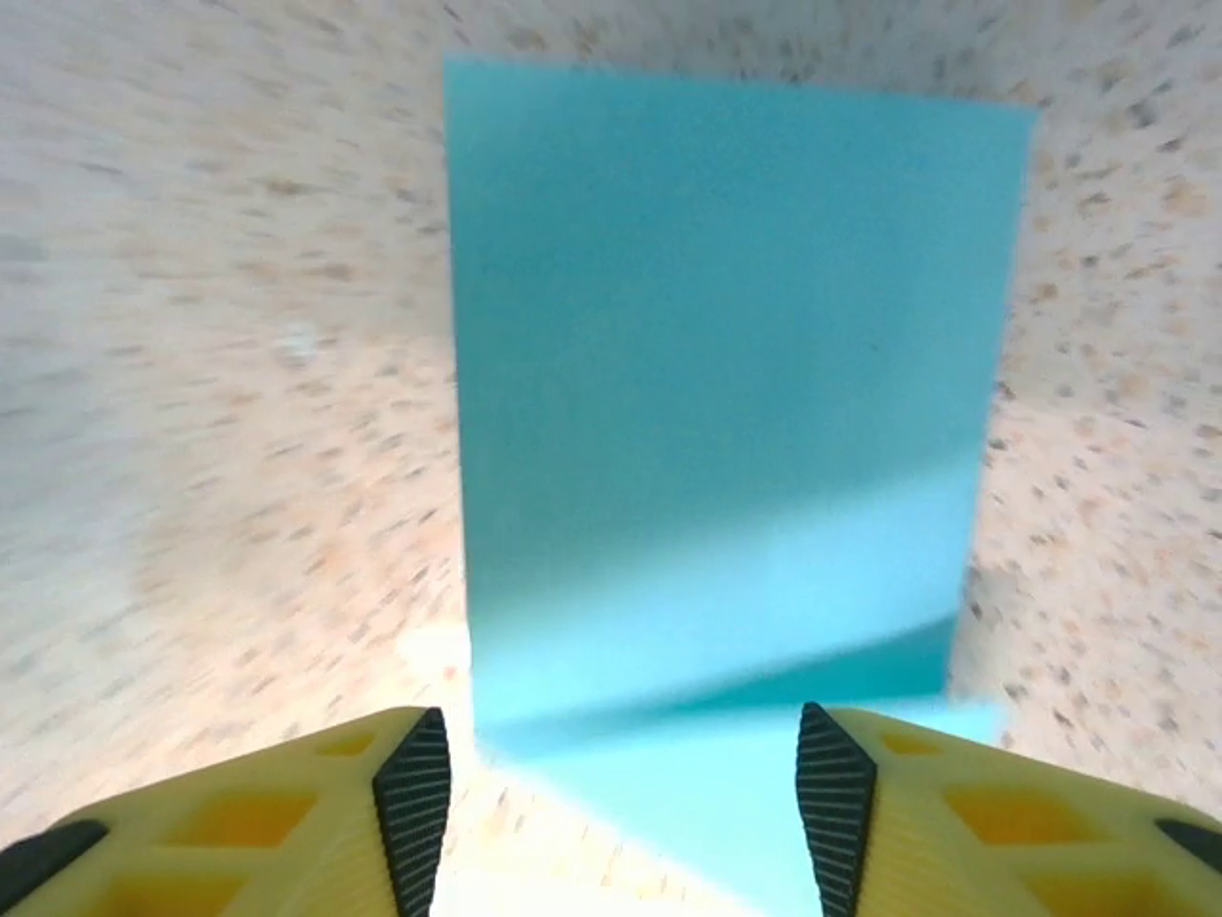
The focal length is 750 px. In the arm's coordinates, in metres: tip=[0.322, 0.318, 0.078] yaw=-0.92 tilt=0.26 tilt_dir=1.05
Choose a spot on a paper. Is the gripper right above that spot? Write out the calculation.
Paper: pixel (732, 287)
Spot straight below the gripper: (656, 559)
Error right in the image ≈ 0.015 m
Error up in the image ≈ 0.056 m
Image right, in the arm's axes = (cos(yaw), sin(yaw)) = (cos(-0.92), sin(-0.92)) = (0.606, -0.796)
Image up, in the arm's axes = (-sin(yaw), cos(yaw)) = (0.796, 0.606)
Move = error right × image right + error up × image up = 0.015 × (0.606, -0.796) + 0.056 × (0.796, 0.606) = (0.054, 0.022) m
New position = tip + move = (0.322, 0.318) + (0.054, 0.022) = (0.376, 0.340) m
Distance to move = √(0.054² + 0.022²) = 0.058 m
Lined up (within 0.02 m)? 0.058 ≥ 0.02, so no
